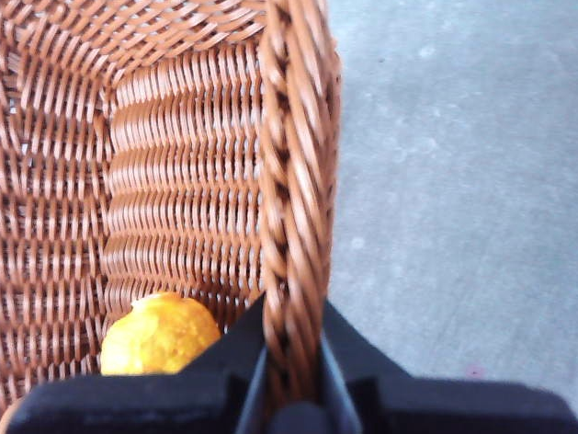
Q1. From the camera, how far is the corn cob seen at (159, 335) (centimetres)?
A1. 15.5

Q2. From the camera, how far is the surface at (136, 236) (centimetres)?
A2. 22.6

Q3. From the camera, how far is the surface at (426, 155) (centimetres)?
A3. 33.7

